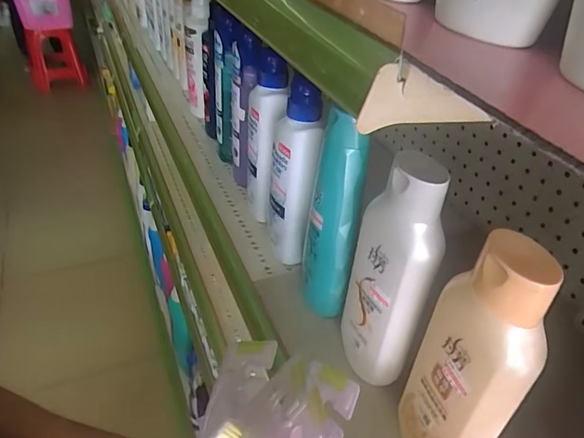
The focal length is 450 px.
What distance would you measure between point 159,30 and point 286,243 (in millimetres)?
702

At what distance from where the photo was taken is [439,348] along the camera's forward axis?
0.295m

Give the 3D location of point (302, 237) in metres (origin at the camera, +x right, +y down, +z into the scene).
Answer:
(0.012, 0.021, 0.517)

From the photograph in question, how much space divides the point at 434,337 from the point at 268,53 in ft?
1.173

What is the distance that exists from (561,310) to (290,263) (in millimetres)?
332

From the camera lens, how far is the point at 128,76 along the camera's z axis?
1470 mm

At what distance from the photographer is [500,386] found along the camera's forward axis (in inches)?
10.02

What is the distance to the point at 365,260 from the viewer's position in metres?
0.361

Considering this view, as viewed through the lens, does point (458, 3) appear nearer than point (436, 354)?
Yes

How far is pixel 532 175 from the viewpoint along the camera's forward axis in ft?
1.780

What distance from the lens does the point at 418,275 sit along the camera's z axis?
33.0cm

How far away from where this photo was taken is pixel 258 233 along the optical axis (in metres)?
0.582

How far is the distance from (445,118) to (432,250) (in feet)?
0.442

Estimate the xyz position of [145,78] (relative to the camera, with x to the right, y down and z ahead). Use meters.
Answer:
(-0.292, -0.281, 0.919)

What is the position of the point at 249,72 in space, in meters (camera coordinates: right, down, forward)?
(-0.052, -0.180, 0.556)

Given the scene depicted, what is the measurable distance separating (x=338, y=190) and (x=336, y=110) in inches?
2.82

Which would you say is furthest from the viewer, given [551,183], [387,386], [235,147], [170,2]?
[170,2]

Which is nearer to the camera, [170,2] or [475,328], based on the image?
[475,328]

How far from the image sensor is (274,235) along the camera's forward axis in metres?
0.538

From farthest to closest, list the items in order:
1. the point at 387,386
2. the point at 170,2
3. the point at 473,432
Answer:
the point at 170,2
the point at 387,386
the point at 473,432

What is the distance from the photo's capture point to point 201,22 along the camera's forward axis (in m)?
0.742

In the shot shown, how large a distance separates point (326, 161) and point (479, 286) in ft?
0.594

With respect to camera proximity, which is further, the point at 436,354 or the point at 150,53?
the point at 150,53
